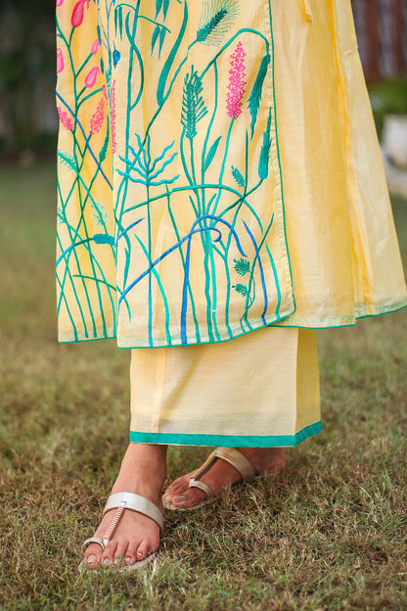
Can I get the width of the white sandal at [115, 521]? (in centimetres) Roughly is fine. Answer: about 9 centimetres
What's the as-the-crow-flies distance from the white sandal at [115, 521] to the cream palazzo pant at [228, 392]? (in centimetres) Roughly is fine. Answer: about 23 centimetres
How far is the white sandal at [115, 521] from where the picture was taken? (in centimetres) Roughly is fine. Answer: about 135 centimetres
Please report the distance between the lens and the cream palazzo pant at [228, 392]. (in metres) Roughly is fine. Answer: about 1.35 metres
